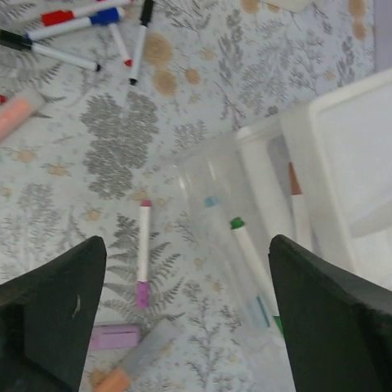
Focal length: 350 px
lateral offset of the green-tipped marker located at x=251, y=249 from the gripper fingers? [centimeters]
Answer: Roughly 5 centimeters to the right for the green-tipped marker located at x=251, y=249.
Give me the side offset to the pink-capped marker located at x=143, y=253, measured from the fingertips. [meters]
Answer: Looks like 0.05 meters to the left.
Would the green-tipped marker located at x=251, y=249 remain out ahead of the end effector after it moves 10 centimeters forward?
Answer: no
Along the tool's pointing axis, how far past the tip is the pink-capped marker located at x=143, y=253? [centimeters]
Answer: 13 centimeters ahead.
